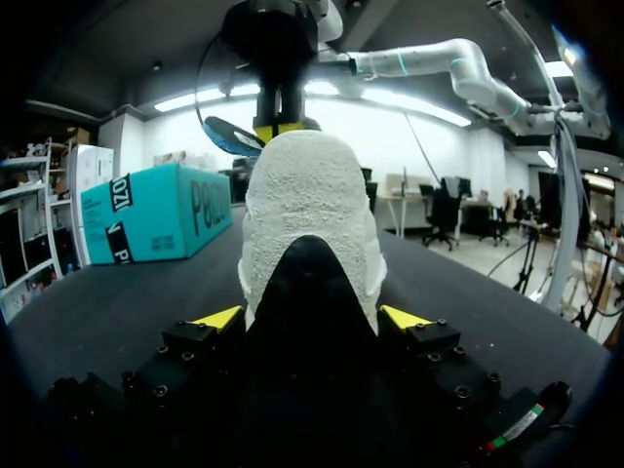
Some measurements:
Question: Is point (x=438, y=265) farther from the camera than point (x=156, y=249)?
(A) Yes
(B) No
Answer: B

Question: How far back from point (x=403, y=322) is point (x=175, y=170) along the optical axis?
(A) 35.8 centimeters
(B) 9.1 centimeters
(C) 18.0 centimeters
(D) 4.6 centimeters
Answer: C

Question: camera to point (x=378, y=187) distance pls
(A) 187.6 centimeters
(B) 339.0 centimeters
Answer: B

Question: Pick the nearer of point (x=239, y=113) and point (x=350, y=168).
(A) point (x=239, y=113)
(B) point (x=350, y=168)
Answer: B

